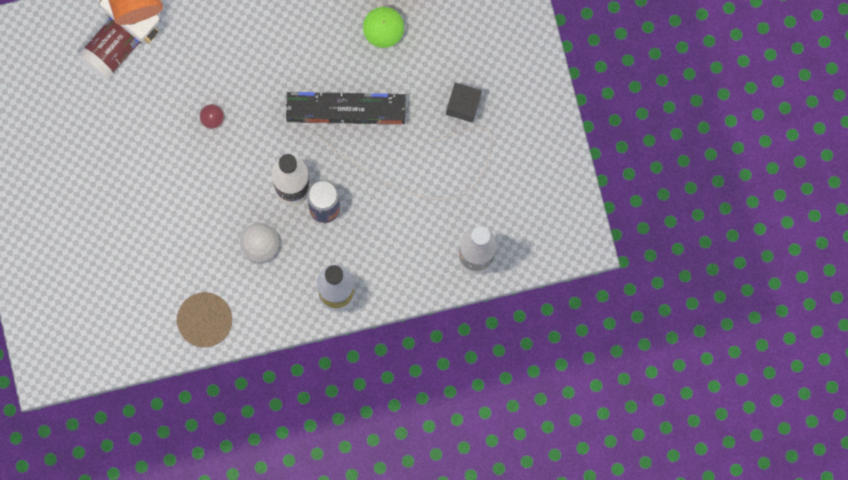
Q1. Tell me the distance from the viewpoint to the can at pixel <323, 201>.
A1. 13.8 feet

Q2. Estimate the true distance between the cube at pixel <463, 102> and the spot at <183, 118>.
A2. 1.6 feet

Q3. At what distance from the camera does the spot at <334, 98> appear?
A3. 14.2 feet

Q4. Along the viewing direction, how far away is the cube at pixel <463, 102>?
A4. 14.2 feet

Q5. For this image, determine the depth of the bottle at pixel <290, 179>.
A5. 13.7 feet

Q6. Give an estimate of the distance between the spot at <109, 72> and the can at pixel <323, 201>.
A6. 1.3 feet

